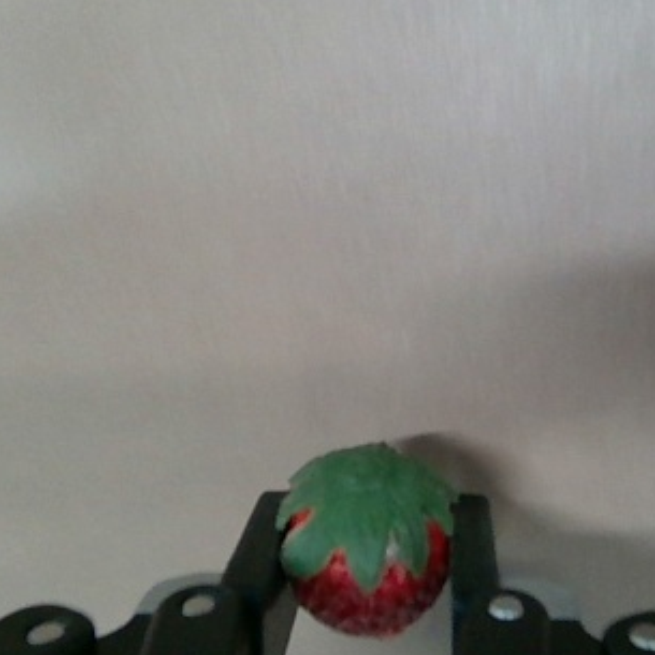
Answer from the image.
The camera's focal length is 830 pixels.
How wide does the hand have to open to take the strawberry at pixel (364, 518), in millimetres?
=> about 27mm
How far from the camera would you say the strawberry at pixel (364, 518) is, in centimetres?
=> about 13.5cm
